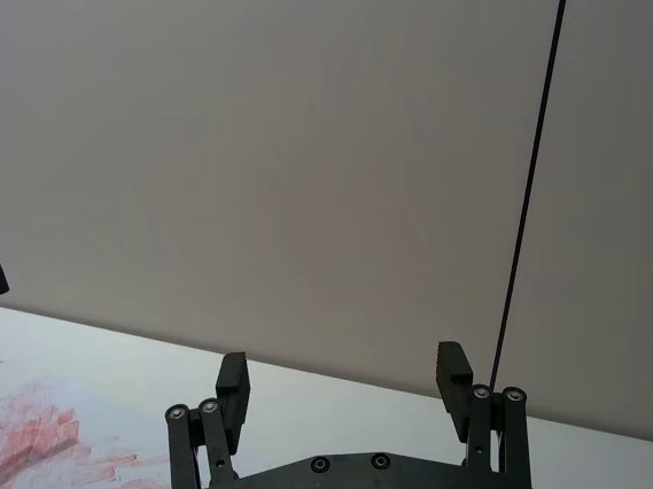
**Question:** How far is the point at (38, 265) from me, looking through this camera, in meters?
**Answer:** 0.571

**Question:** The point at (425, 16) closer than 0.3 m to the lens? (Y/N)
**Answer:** N

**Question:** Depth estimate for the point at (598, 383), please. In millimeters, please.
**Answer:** 436

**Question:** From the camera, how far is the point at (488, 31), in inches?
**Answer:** 14.8

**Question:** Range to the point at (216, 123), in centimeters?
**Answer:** 45.9

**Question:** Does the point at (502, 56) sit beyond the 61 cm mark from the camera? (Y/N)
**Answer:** N

